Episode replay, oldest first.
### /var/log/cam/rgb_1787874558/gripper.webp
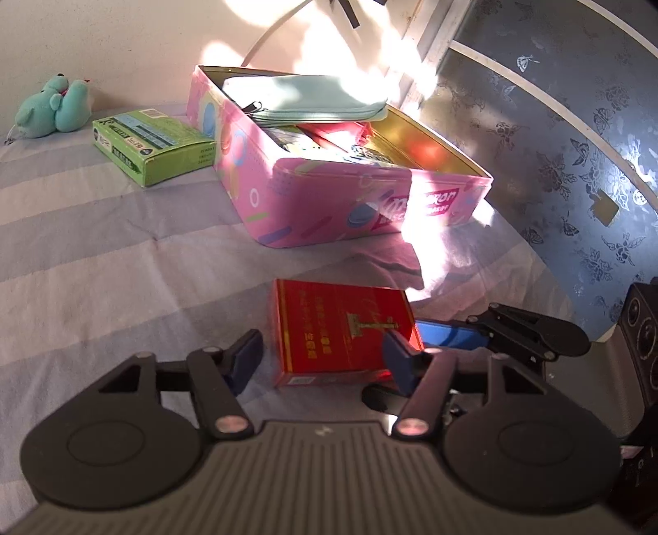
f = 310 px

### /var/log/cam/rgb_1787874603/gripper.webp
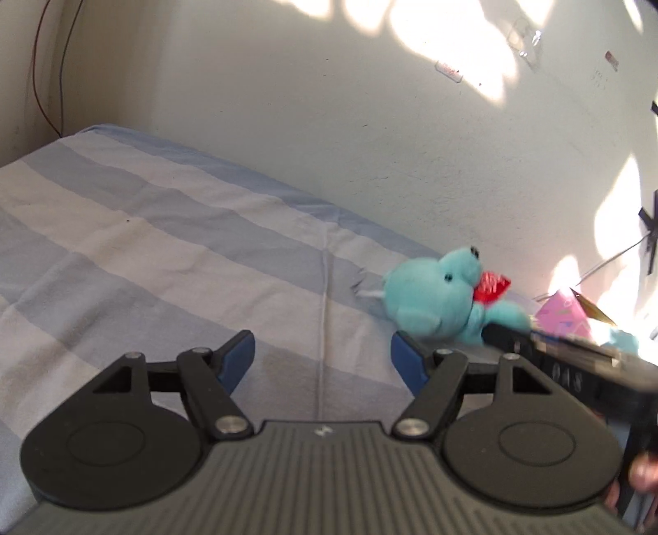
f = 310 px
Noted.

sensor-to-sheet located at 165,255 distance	20.4 centimetres
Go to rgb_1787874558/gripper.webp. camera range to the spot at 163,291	16.4 centimetres
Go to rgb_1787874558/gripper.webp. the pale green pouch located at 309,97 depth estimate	34.9 centimetres
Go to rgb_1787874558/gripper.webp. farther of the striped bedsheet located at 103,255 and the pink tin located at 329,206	The pink tin
